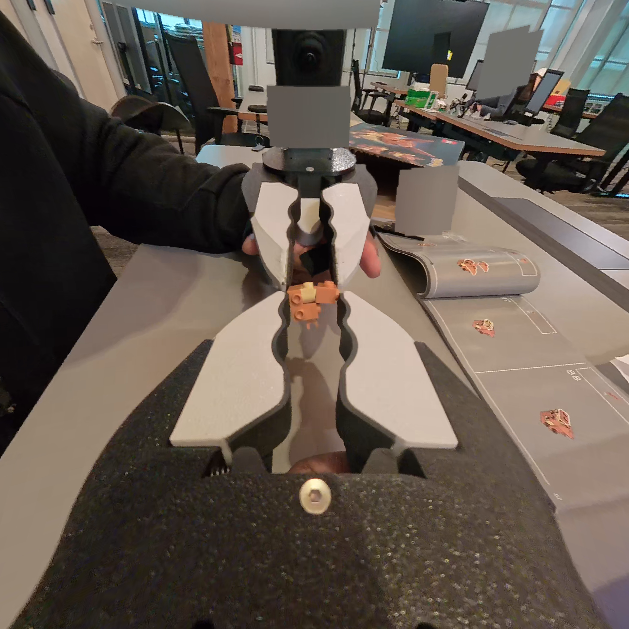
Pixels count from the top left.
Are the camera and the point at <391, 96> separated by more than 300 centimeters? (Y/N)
Y
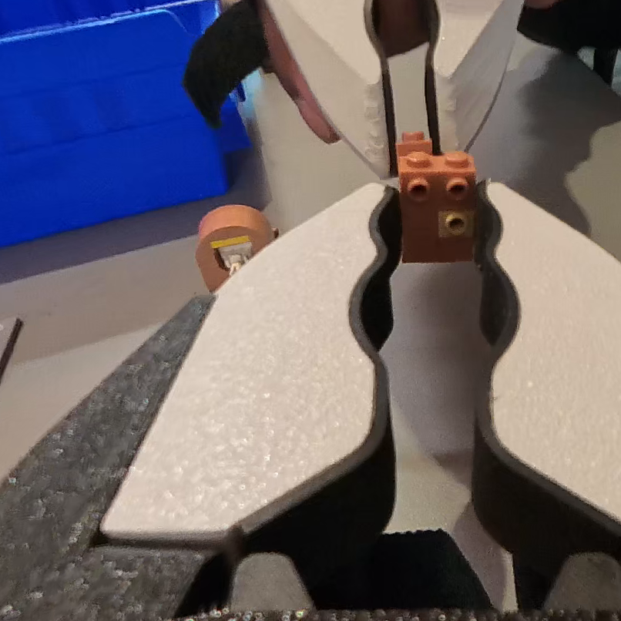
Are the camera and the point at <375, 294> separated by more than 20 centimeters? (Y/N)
N
